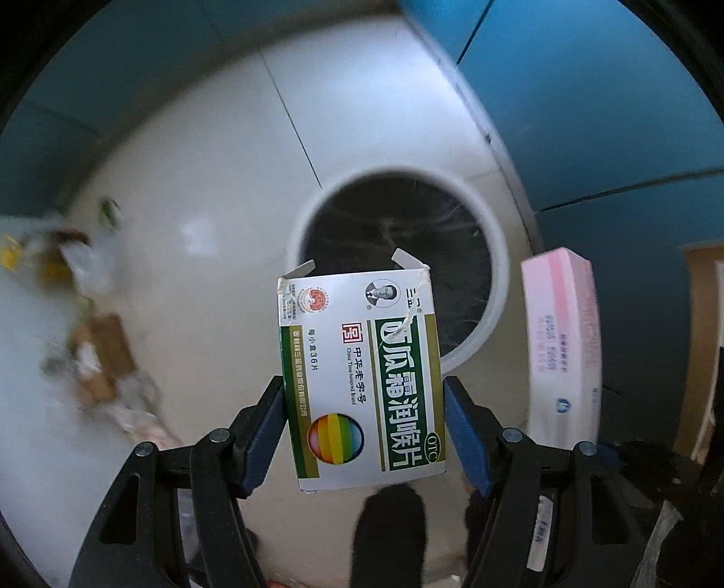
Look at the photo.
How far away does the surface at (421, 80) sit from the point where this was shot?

Looks like 0.465 meters.

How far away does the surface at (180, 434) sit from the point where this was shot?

Looks like 0.601 meters.

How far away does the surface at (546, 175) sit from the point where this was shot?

Looks like 0.332 meters.

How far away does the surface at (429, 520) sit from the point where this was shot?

Looks like 0.671 meters.

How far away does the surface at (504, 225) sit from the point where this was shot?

Looks like 0.519 meters.

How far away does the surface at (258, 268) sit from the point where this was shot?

Looks like 0.535 meters.

